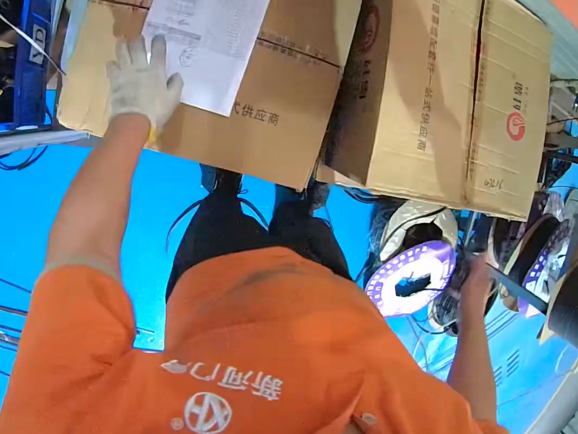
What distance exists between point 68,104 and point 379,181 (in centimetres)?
61.2

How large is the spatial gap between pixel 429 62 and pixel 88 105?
68.1 cm

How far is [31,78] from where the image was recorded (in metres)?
0.581

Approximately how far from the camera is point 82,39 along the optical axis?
0.521 m

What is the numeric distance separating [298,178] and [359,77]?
249 mm

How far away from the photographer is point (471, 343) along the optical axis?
0.448 meters

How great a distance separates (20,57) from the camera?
517 millimetres

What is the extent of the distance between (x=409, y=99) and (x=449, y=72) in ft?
0.445

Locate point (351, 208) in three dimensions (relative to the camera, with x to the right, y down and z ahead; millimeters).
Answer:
(256, -31, 1349)

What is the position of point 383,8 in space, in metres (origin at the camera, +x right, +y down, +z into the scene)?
(0.201, -0.388, 0.535)

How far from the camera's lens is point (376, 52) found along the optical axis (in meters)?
0.578

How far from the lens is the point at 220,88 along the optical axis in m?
0.580

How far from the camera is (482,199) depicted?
68.6 centimetres

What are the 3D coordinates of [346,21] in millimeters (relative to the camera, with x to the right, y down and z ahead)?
(132, -384, 586)

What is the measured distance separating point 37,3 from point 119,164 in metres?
0.649

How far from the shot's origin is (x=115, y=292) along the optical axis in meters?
0.243

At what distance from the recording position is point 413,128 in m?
0.601

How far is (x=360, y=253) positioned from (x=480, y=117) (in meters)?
0.866
